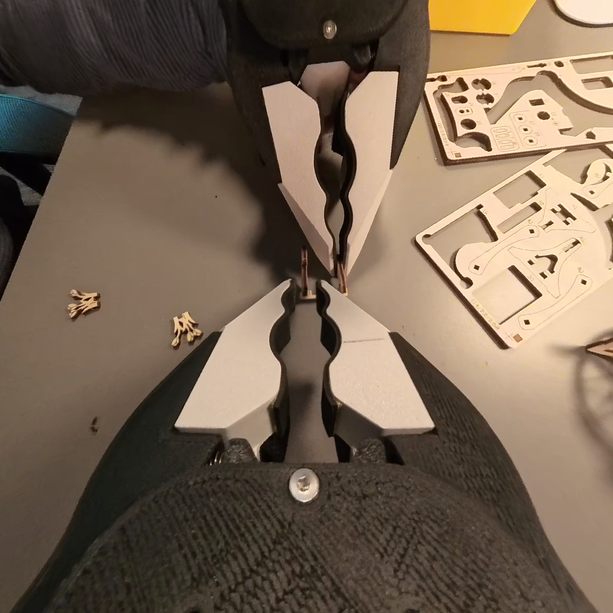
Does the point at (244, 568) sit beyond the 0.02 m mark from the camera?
Yep.
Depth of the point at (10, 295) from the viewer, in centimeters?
18.0 cm.
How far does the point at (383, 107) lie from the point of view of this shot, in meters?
0.124 m.
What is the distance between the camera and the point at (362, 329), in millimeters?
97 mm.
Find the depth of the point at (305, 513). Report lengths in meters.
0.047 m.
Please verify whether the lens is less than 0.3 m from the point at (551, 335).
Yep.
